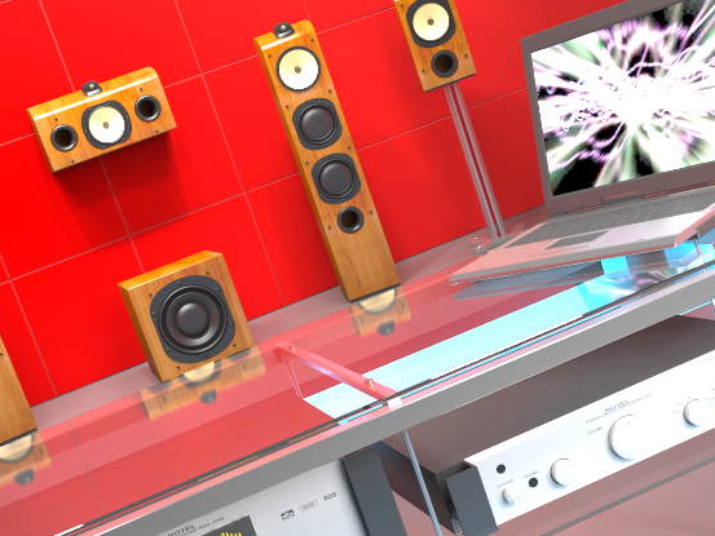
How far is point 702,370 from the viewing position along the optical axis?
4.32 feet

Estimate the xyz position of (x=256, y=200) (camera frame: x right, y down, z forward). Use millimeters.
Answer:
(-413, -274, 4689)

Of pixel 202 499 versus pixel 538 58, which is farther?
pixel 538 58

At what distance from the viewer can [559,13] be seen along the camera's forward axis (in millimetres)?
5044

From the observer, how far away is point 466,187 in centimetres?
496

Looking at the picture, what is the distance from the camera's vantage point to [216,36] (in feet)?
15.1

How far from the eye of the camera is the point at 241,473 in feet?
3.67

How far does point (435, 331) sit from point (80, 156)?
3126 mm

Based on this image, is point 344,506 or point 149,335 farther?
point 149,335

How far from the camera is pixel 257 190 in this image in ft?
15.4

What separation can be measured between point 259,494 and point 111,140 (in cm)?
330

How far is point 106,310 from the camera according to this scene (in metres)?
4.52

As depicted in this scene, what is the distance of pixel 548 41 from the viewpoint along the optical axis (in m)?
1.74

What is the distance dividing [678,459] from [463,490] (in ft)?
0.87

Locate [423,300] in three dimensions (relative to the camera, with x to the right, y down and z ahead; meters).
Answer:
(0.09, 0.04, 1.58)

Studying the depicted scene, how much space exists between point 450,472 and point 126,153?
11.5ft

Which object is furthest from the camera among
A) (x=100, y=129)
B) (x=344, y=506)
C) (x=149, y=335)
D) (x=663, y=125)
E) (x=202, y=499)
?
(x=100, y=129)

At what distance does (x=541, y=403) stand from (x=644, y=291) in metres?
0.20

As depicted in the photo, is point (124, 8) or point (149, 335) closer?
point (149, 335)

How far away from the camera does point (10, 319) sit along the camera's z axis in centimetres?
442

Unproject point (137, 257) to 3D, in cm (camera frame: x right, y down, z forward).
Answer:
(-88, -4, 455)

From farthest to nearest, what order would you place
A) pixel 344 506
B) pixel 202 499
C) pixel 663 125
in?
pixel 663 125
pixel 344 506
pixel 202 499

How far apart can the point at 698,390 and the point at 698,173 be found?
0.39 meters
